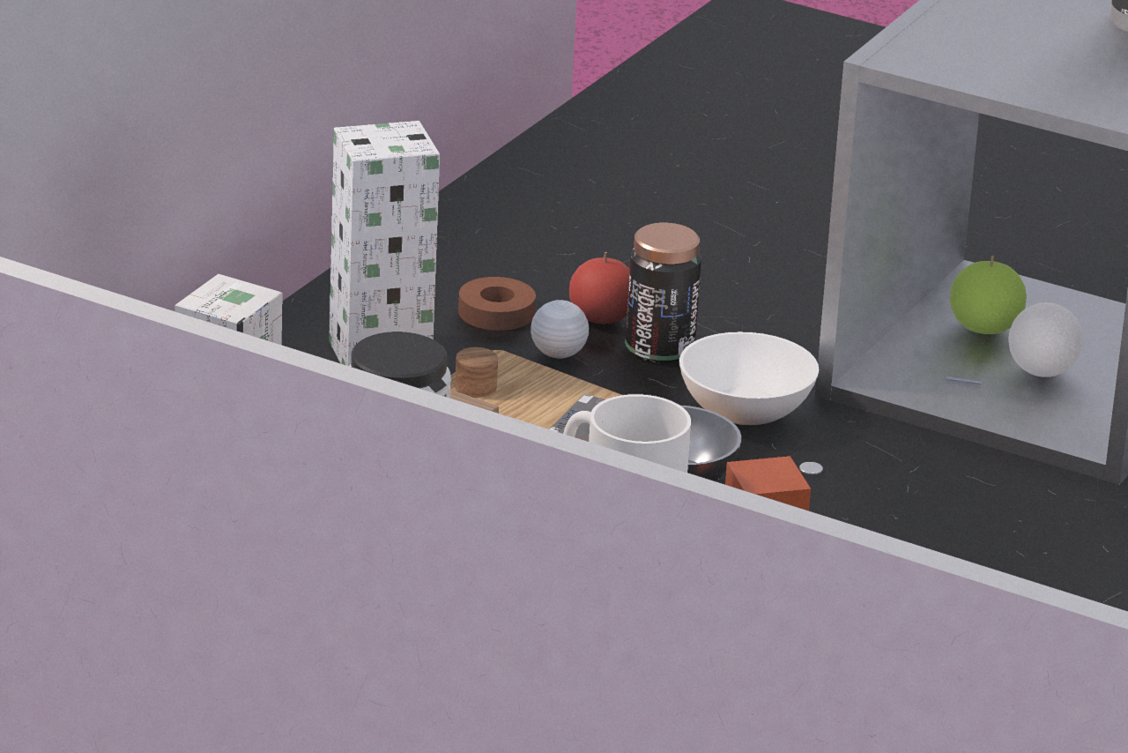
Can you measure the jar seen at 663,292 to the coin seen at 811,468, in metres? Number only.

0.23

What's the z-distance of the coin seen at 811,468 from the camera, in metres? Number only.

3.63

What is the distance between the camera and the cylinder seen at 476,371, in metres? Number only.

3.70

distance from camera to the bowl seen at 748,376, in metres? Number only.

3.75

Is the jar seen at 663,292 less than 2 m out from the lens?

No

How far into the scene is the surface at 916,170, counting from the camera, in metres? Number only.

3.78

Please report the distance between the lens and the surface at 1000,317. Give it in metres. Number only.

3.80

